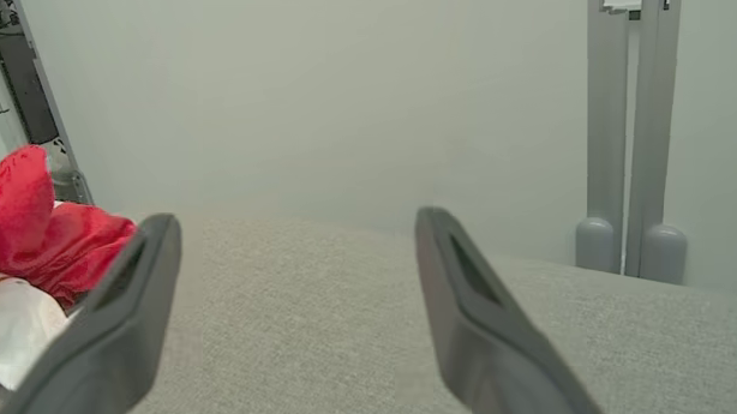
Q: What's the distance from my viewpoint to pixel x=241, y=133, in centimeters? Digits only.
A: 92.1
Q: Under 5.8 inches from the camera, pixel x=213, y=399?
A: No
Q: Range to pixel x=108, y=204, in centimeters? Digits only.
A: 118.9
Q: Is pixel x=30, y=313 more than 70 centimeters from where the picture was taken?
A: No
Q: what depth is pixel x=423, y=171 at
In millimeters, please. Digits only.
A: 793
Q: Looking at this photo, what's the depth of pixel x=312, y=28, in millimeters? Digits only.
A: 775
